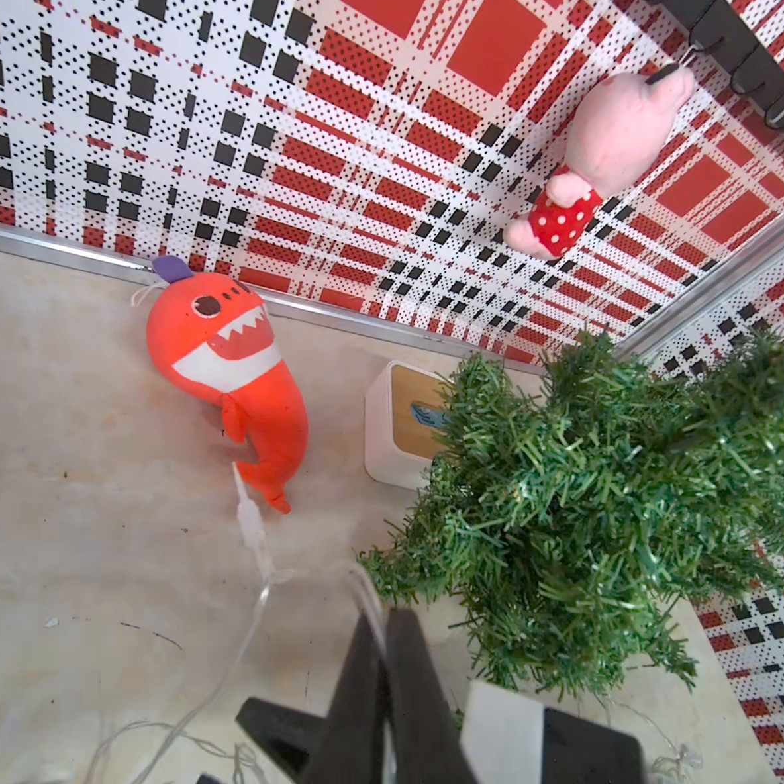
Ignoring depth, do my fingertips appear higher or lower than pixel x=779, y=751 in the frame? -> higher
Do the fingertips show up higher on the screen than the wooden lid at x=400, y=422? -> no
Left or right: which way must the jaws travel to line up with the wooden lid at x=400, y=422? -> right
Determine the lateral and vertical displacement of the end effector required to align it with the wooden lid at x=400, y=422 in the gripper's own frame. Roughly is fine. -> 0.02 m to the right, 0.17 m down
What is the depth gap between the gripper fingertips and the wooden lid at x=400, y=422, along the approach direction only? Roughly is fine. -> 0.36 m
